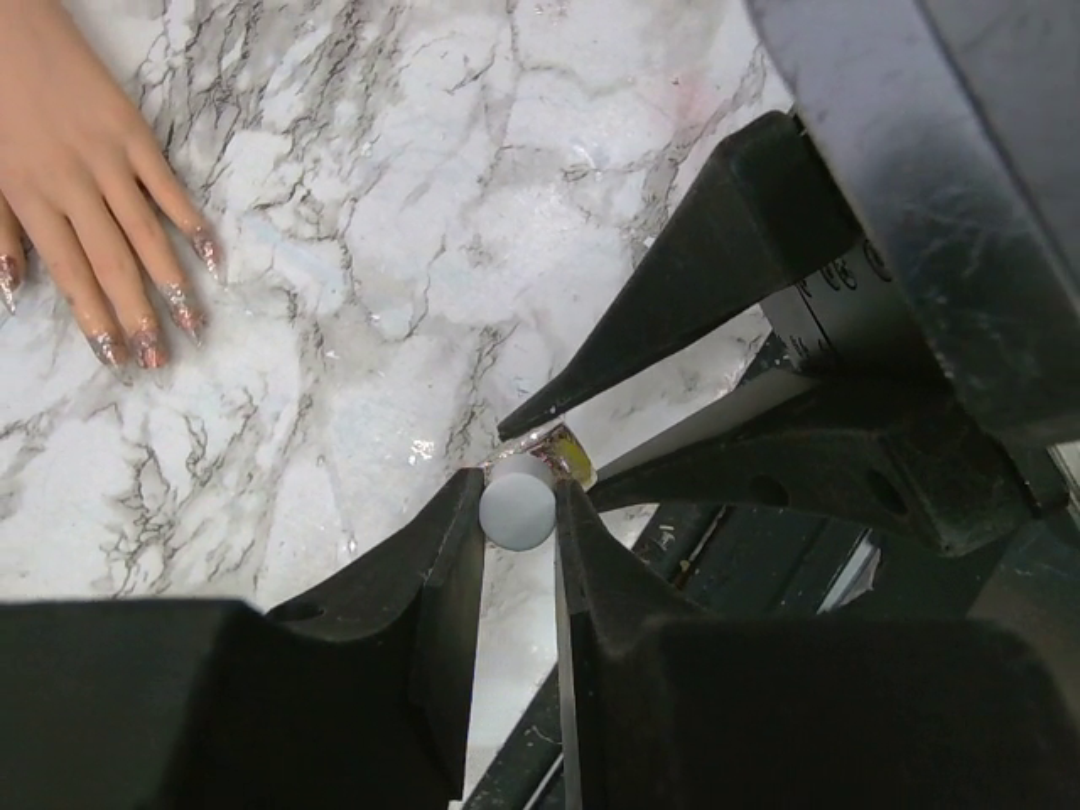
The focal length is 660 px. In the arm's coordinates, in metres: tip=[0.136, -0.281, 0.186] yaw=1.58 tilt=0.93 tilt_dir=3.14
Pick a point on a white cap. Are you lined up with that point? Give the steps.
White cap: at (518, 496)
Going straight down, the gripper lands at: (524, 472)
Offset right in the picture ≈ 0.001 m
Offset up in the picture ≈ 0.001 m
Picture right, in the arm's axes = (cos(yaw), sin(yaw)) = (cos(1.58), sin(1.58)) = (-0.009, 1.000)
Picture up, in the arm's axes = (-sin(yaw), cos(yaw)) = (-1.000, -0.009)
Move = offset right × picture right + offset up × picture up = 0.001 × (-0.009, 1.000) + 0.001 × (-1.000, -0.009) = (-0.001, 0.001) m
New position = tip + move = (0.136, -0.281) + (-0.001, 0.001) = (0.135, -0.280) m
Distance to move = √((-0.001)² + 0.001²) = 0.001 m
Lined up (within 0.02 m)? 0.001 < 0.02, so yes
